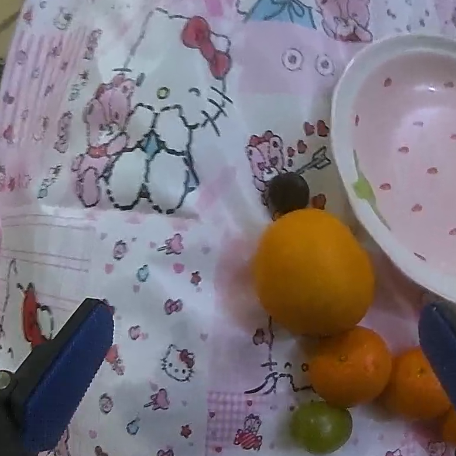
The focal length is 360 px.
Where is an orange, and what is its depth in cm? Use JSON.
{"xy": [313, 274], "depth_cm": 15.3}
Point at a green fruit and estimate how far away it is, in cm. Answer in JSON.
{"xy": [319, 428], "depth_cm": 15.0}
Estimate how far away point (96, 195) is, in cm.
18.8
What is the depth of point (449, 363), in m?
0.083
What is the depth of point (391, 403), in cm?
16.0
